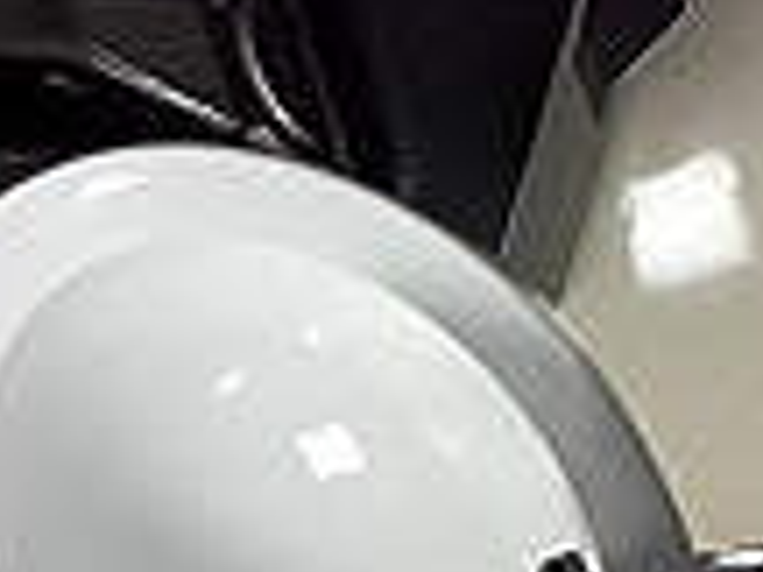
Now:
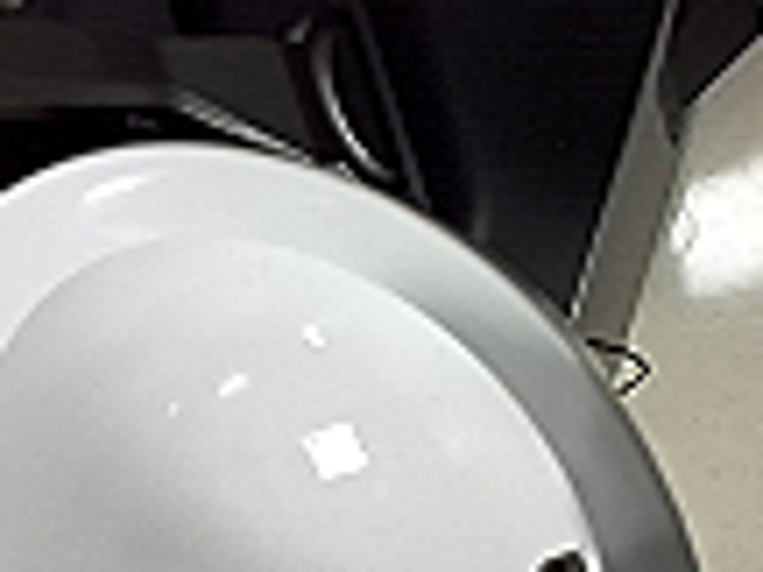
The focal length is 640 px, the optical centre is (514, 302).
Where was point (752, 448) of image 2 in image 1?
[681, 421]
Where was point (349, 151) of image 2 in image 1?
[272, 116]
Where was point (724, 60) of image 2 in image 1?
[645, 39]
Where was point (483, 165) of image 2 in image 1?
[407, 134]
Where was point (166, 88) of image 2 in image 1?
[75, 41]
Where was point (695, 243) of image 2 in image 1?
[628, 222]
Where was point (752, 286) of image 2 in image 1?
[681, 264]
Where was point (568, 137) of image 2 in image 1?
[488, 107]
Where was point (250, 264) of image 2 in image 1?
moved
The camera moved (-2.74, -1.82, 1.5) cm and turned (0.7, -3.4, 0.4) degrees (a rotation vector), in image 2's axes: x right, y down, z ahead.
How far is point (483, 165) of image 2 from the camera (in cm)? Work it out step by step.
In image 1: (407, 134)
Lens distortion: small
Without the rotation = (407, 134) rotated by (-0.7, 3.4, -0.4) degrees = (445, 144)
Disparity in x = 445 - 483 = -38 px
Pixels from centre = 445 - 514 = -69 px
Depth = (focal length * move right - pixels from centre * move ahead) / disparity = (640 * (-2.74) - (-69) * 1.5) / (-38) = (-1753.6 - (-103.5)) / (-38) = -1650.1 / (-38) = 43.4 cm
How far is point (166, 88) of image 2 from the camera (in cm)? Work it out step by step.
In image 1: (75, 41)
Lens distortion: small
Without the rotation = (75, 41) rotated by (-0.7, 3.4, -0.4) degrees = (129, 62)
Disparity in x = 129 - 166 = -37 px
Pixels from centre = 129 - 514 = -385 px
Depth = (focal length * move right - pixels from centre * move ahead) / disparity = (640 * (-2.74) - (-385) * 1.5) / (-37) = (-1753.6 - (-577.5)) / (-37) = -1176.1 / (-37) = 31.8 cm
